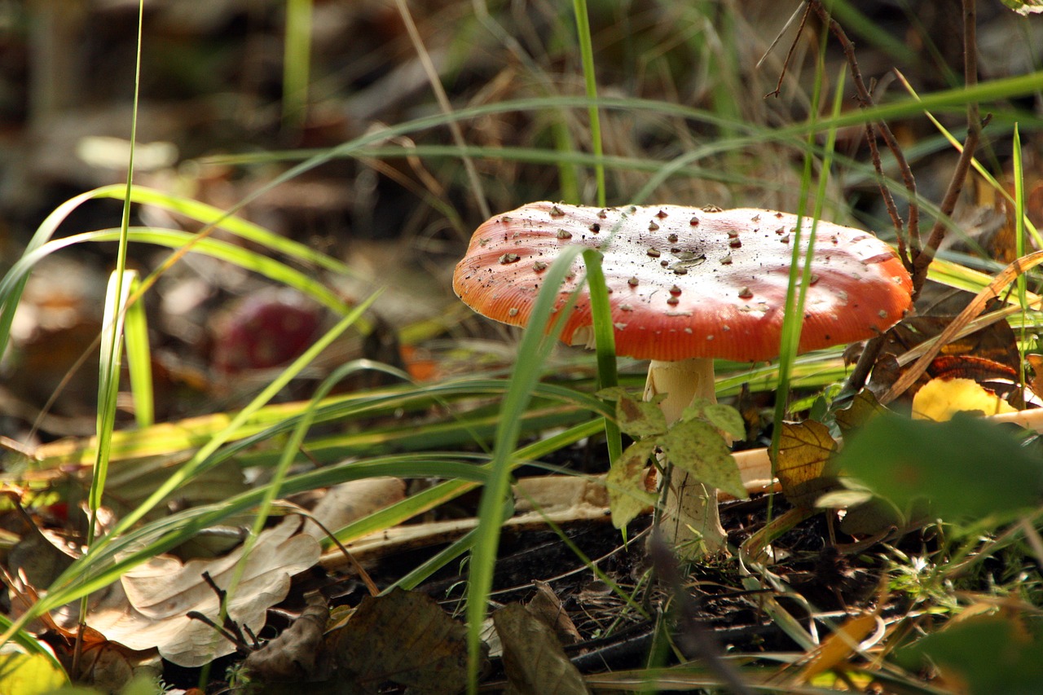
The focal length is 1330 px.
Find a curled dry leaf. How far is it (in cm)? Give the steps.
Pixel: (186, 591)
Endpoints: (104, 634), (317, 552)
Span in pixels = √((317 − 104)² + (634 − 552)²) = 228 px
True span ≈ 7.1 cm
Distance from the camera = focal length × true span / span in pixels = 1330 × 7.1 / 228 = 41.4 cm
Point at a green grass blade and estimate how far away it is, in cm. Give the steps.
Pixel: (505, 450)
Endpoints: (470, 688), (565, 249)
Span in pixels = √((565 − 470)² + (688 − 249)²) = 449 px
True span ≈ 10.2 cm
Distance from the camera = focal length × true span / span in pixels = 1330 × 10.2 / 449 = 30.2 cm
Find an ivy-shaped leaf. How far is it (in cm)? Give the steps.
Pixel: (629, 483)
Endpoints: (618, 527), (640, 442)
Span in pixels = √((640 − 618)² + (527 − 442)²) = 88 px
True span ≈ 2.2 cm
Distance from the camera = focal length × true span / span in pixels = 1330 × 2.2 / 88 = 33.3 cm
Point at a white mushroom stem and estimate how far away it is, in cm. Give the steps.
Pixel: (684, 487)
Endpoints: (678, 362), (695, 556)
Span in pixels = √((695 − 678)² + (556 − 362)²) = 195 px
True span ≈ 5.8 cm
Distance from the camera = focal length × true span / span in pixels = 1330 × 5.8 / 195 = 39.6 cm
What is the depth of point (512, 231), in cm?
39.9
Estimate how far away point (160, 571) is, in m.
0.44
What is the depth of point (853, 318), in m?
0.35
